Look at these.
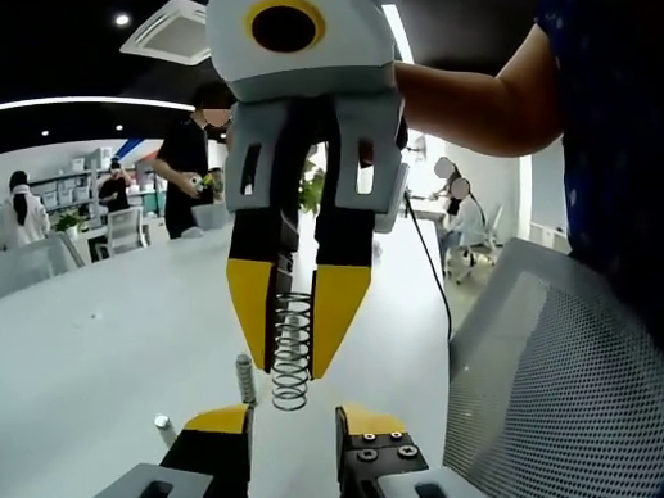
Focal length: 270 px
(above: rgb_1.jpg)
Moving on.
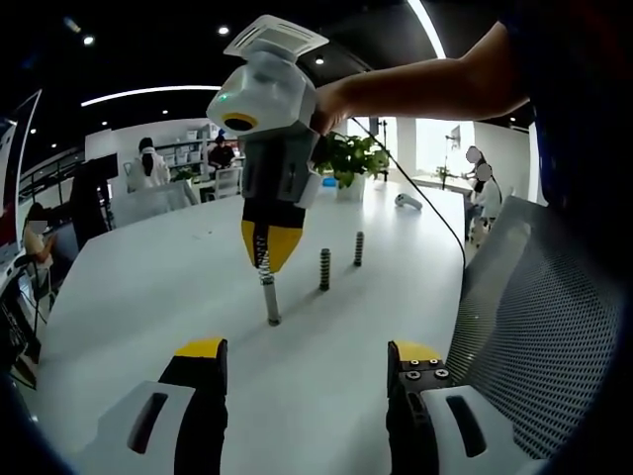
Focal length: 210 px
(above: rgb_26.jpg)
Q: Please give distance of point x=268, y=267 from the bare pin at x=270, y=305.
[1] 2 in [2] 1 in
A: 1
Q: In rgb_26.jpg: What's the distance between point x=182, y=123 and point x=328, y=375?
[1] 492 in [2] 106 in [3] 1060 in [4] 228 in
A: 4
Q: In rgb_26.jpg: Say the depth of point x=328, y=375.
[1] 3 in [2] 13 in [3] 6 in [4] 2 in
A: 3
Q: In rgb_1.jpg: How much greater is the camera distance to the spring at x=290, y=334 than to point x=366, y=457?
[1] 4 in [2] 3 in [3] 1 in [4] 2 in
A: 4
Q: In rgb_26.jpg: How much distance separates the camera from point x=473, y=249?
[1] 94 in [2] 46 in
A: 1
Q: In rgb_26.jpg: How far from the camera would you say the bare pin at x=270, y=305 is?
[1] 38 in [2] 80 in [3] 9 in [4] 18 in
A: 3
